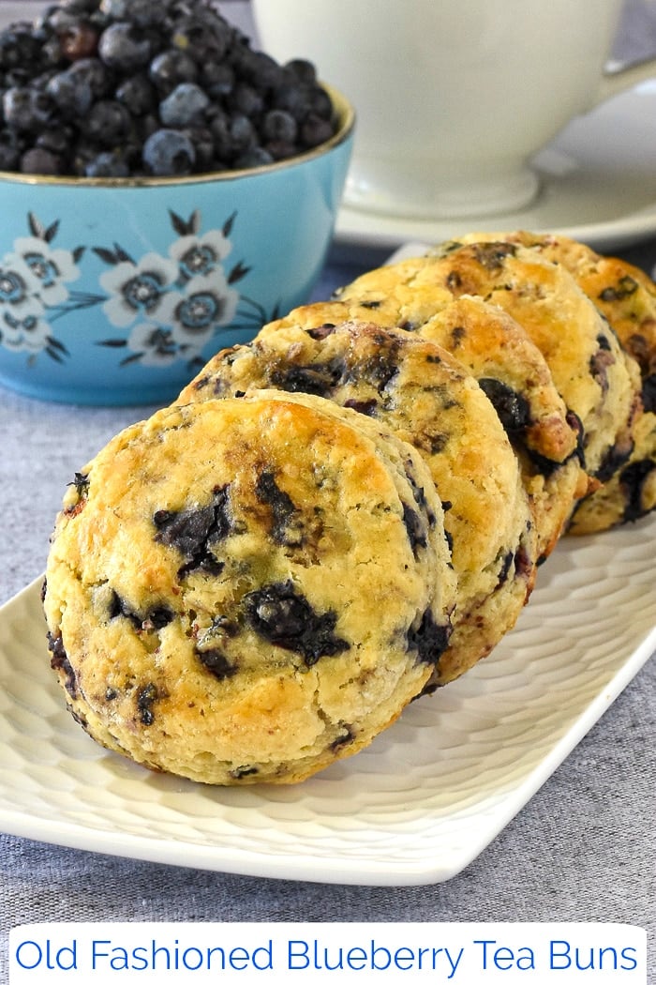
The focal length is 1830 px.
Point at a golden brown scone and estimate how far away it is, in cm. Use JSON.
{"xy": [247, 588], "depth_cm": 31.5}
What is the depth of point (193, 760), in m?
0.32
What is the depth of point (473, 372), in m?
0.35
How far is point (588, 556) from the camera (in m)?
0.39
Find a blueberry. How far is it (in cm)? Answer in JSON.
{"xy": [293, 623], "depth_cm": 31.0}
